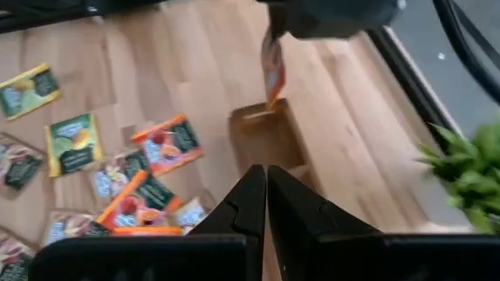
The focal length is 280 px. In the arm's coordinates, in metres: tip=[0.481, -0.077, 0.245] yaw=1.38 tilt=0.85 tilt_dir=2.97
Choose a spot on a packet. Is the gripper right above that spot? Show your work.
Packet: at (29, 91)
Going straight down, the gripper lands at: (256, 242)
Gap right in the picture: about -0.320 m
Gap up in the picture: about 0.195 m
Picture right, in the arm's axes = (cos(yaw), sin(yaw)) = (cos(1.38), sin(1.38)) = (0.190, 0.982)
Picture up, in the arm's axes = (-sin(yaw), cos(yaw)) = (-0.982, 0.190)
Move = gap right * picture right + gap up * picture up = -0.320 * (0.190, 0.982) + 0.195 * (-0.982, 0.190) = (-0.252, -0.277) m
New position = tip + move = (0.481, -0.077) + (-0.252, -0.277) = (0.229, -0.354) m
Length of the move = sqrt((-0.252)^2 + (-0.277)^2) = 0.374 m
Lined up (within 0.02 m)? 0.374 >= 0.02, so no
